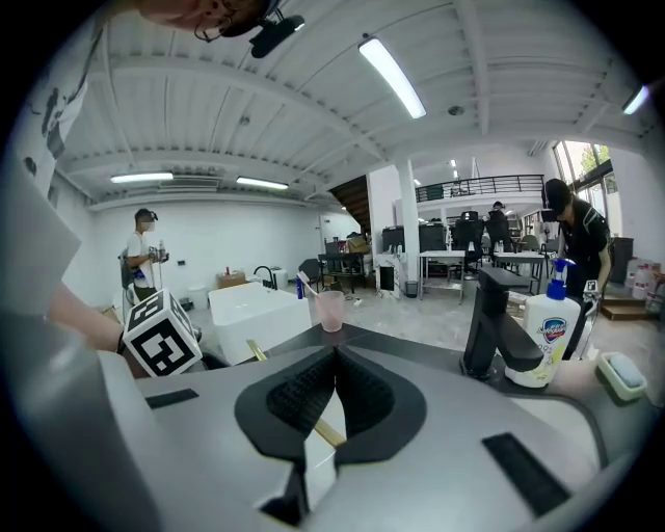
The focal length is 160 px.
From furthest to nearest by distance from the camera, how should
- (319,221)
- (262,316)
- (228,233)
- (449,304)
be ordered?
(319,221) > (228,233) > (449,304) > (262,316)

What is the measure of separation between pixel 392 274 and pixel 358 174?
2.565m

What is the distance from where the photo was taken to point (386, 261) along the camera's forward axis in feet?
9.386

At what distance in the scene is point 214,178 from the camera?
9.263ft

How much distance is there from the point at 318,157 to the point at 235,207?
2.850 meters

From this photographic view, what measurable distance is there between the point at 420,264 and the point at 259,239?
4479 mm

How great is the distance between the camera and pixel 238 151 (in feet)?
7.682

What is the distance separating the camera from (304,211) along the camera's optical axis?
5.628 meters

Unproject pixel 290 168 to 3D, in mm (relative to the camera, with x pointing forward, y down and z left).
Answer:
(3308, -2322, 1067)

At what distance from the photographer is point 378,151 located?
107.75 inches

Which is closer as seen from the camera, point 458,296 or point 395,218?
point 458,296

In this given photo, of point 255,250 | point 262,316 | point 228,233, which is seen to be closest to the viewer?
point 262,316

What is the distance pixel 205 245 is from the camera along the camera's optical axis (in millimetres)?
3575

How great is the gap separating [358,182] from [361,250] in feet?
6.153

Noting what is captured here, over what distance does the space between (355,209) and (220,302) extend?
4.463 m

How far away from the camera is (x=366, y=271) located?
12.871 ft

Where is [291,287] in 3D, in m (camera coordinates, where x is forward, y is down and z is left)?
(4.849, 0.654, 1.390)

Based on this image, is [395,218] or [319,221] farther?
[319,221]

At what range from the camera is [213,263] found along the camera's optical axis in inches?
147.93

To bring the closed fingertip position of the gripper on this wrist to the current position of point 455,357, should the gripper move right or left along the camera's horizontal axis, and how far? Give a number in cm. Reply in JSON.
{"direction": "right", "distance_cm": 27.3}

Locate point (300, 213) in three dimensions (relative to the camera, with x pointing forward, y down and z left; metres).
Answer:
(5.537, -1.953, 1.270)

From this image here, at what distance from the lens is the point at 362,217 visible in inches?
196.76

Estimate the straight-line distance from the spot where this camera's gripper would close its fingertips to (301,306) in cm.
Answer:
138.2

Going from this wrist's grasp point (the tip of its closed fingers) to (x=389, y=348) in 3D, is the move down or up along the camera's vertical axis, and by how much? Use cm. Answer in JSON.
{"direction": "down", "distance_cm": 14.4}

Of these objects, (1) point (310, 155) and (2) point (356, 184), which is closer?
(1) point (310, 155)

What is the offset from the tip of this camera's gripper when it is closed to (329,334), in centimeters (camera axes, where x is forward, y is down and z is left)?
(32.9, 14.3, 0.9)

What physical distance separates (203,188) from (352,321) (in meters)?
4.410
